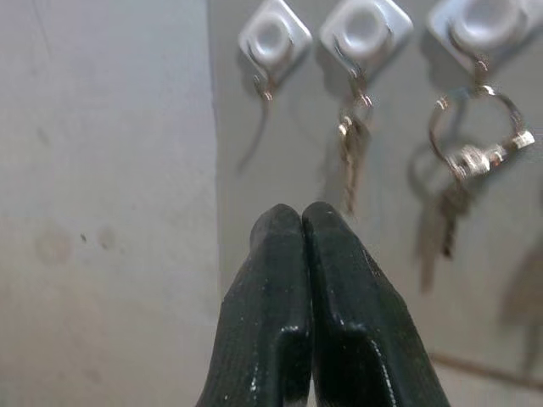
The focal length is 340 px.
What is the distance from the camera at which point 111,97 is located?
305mm

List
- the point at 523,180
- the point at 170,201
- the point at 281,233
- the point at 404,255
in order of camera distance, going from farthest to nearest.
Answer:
the point at 170,201, the point at 404,255, the point at 523,180, the point at 281,233

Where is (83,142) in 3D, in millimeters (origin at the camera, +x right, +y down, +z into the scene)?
(-182, -58, 334)

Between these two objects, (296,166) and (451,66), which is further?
(296,166)

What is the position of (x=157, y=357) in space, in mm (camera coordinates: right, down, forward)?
(-114, 158, 349)

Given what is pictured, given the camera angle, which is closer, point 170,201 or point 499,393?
point 499,393

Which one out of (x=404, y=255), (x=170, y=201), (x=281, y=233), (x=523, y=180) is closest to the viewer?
(x=281, y=233)

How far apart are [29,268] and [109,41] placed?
30.6 cm

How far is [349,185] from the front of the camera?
0.215 m

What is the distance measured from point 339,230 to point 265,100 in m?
0.172

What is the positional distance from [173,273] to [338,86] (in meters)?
0.216

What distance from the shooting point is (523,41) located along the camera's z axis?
15.9cm

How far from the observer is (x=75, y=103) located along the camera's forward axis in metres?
0.329

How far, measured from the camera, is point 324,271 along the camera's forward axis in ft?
0.219

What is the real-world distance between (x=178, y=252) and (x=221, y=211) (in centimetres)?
6.5

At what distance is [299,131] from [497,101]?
0.359 ft

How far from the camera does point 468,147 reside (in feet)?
0.589

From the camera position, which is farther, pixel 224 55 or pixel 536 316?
pixel 224 55

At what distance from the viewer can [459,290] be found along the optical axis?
198 millimetres

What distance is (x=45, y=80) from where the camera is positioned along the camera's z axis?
34.1 centimetres

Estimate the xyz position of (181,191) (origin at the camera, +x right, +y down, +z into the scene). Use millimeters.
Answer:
(-75, -9, 289)

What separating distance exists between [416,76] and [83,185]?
1.043 ft

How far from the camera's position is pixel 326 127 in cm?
21.5
